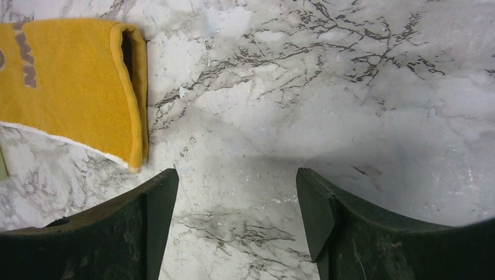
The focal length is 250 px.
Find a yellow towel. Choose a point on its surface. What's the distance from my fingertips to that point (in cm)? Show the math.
Where the fingertips would meet: pixel (237, 173), depth ≈ 14.9 cm
Yellow towel: pixel (73, 97), depth ≈ 25.1 cm
Forward = object depth - fingertip depth = 25.1 - 14.9 = 10.2 cm
Right of the fingertips ≈ -17.0 cm
Down from the fingertips ≈ -6.3 cm
Distance = sqrt(forward^2 + right^2 + down^2) = sqrt(10.2^2 + (-17.0)^2 + (-6.3)^2) = 20.8 cm
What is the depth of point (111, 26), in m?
0.189
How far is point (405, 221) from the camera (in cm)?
6.9
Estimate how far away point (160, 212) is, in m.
0.117
